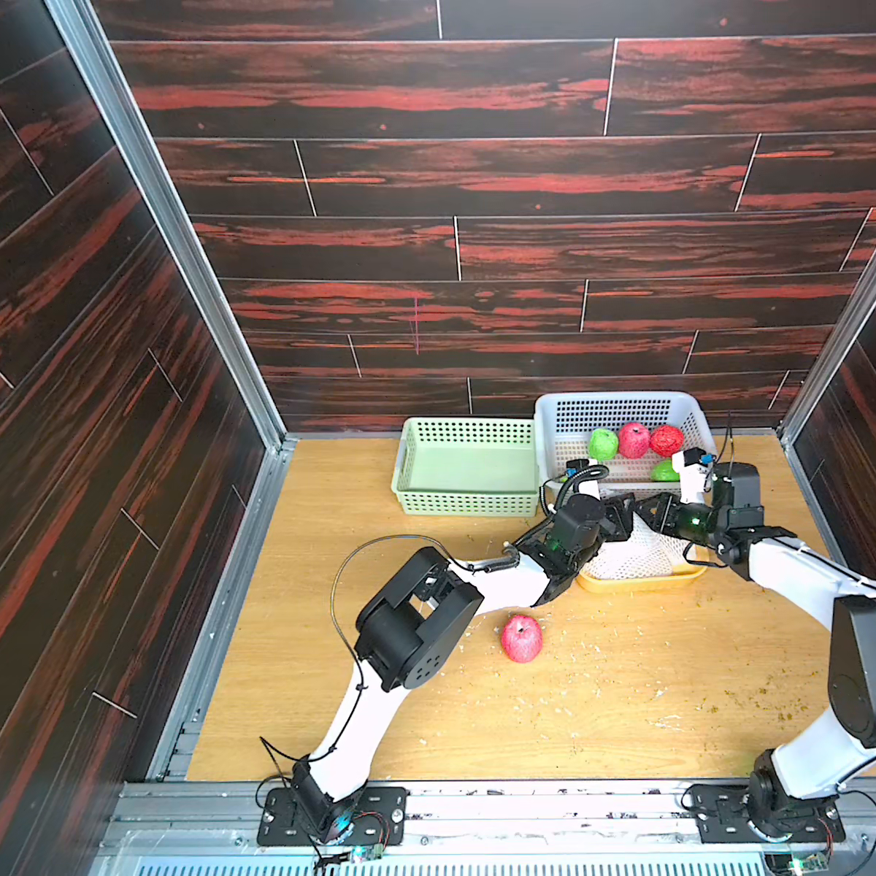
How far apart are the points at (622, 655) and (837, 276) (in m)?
0.775
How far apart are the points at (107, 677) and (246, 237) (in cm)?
71.2
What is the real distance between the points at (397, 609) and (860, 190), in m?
0.952
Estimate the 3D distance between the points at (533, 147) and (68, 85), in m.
0.629
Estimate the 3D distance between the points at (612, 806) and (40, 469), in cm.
86.8
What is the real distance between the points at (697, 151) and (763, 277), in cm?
27.2
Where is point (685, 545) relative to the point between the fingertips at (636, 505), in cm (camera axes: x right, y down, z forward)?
5.1, 5.9, -10.3
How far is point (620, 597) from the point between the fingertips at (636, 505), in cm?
17.3
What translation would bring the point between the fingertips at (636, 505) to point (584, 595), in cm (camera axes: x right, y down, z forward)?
-8.7, 16.3, 3.1
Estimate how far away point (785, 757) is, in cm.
64.1
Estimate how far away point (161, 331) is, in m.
0.864
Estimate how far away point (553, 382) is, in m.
1.150
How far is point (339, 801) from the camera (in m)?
0.636
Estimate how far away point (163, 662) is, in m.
0.870
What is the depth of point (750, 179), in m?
0.825
